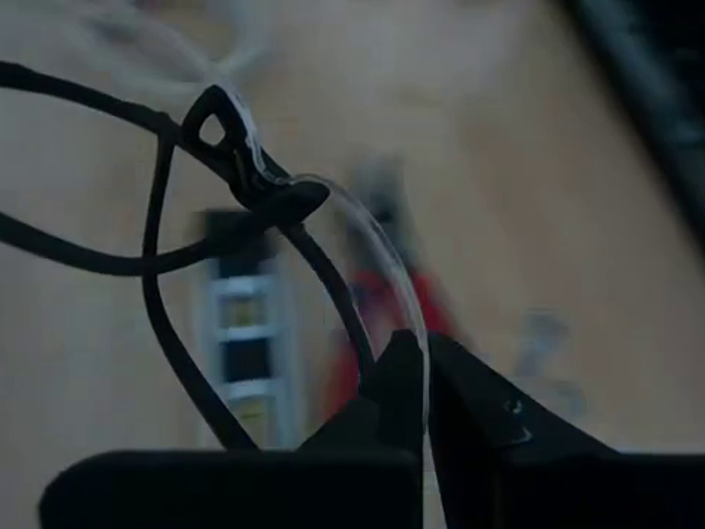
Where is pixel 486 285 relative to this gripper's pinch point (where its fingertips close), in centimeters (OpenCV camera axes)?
(7.0, -0.6, 18.7)

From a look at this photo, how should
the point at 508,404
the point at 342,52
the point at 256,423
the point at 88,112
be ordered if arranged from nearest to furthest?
the point at 508,404 → the point at 256,423 → the point at 88,112 → the point at 342,52

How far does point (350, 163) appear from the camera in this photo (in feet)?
1.000

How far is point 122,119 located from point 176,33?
7.4cm

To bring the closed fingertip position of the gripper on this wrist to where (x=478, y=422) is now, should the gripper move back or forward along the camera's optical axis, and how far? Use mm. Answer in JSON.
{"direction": "back", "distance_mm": 45}

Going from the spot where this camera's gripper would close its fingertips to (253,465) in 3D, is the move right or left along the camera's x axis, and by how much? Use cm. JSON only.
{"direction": "left", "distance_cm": 2.3}

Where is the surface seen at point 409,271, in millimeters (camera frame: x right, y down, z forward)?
(34, 4, 283)

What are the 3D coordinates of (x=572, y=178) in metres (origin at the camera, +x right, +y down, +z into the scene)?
(0.168, -0.066, 0.354)

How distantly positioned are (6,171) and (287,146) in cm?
14.7

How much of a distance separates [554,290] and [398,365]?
0.842 feet

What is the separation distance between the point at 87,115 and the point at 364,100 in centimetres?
17.0

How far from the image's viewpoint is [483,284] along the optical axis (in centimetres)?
29.5

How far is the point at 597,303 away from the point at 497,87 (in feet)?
0.603

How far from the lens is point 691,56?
34.9cm

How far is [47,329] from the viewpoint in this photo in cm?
22.3

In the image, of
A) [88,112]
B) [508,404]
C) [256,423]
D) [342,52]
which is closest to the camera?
[508,404]

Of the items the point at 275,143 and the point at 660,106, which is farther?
the point at 660,106

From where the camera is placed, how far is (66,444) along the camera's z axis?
207mm

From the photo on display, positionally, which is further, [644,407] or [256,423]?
[644,407]

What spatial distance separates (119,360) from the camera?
0.226 m

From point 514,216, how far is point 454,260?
6.3 centimetres

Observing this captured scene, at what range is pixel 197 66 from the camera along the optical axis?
30.0 centimetres

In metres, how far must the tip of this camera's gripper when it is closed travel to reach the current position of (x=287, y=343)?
0.150

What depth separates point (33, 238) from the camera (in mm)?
238

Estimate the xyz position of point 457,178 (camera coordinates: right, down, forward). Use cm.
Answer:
(7.3, -5.9, 32.4)

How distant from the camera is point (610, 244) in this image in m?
0.338
